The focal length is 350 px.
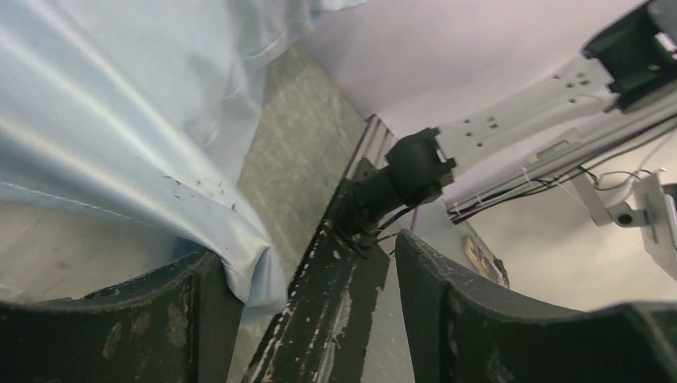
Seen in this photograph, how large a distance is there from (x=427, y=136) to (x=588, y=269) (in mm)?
1002

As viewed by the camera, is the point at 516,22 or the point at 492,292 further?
the point at 516,22

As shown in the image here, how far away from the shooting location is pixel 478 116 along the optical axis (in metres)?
0.422

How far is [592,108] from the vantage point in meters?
0.392

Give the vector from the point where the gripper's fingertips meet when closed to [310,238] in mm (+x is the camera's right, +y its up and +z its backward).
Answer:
(-27, -36, -261)

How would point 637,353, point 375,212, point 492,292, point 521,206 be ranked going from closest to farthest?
point 637,353, point 492,292, point 375,212, point 521,206

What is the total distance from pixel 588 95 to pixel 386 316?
352mm

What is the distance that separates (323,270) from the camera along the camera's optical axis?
1.312 ft

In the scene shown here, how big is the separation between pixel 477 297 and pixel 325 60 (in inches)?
27.88

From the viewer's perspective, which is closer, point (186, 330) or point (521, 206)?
point (186, 330)

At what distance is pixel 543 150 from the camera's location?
72.1cm

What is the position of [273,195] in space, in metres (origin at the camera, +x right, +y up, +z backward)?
(-0.074, -0.003, -0.399)

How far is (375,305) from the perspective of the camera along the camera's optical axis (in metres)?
0.437

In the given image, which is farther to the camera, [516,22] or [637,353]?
[516,22]

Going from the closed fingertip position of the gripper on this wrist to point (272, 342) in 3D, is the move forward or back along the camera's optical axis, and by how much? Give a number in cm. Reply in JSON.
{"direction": "forward", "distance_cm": 15.7}

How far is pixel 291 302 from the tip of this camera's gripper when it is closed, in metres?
0.219

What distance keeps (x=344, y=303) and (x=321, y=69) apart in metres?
0.458

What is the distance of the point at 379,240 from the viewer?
0.516 metres

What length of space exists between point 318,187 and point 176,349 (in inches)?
15.58

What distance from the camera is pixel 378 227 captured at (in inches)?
19.86

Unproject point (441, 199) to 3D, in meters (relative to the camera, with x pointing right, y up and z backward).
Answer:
(0.246, -0.013, -0.819)

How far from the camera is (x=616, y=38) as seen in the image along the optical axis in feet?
1.240

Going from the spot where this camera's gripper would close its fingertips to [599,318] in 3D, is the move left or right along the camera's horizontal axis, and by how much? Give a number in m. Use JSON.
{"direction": "right", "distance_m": 0.036}

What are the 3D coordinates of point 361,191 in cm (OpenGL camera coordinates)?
(3.4, 0.4, -50.1)

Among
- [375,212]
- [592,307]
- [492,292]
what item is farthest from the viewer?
[592,307]

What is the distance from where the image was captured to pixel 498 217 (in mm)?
1037

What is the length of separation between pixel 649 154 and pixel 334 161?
23.96 inches
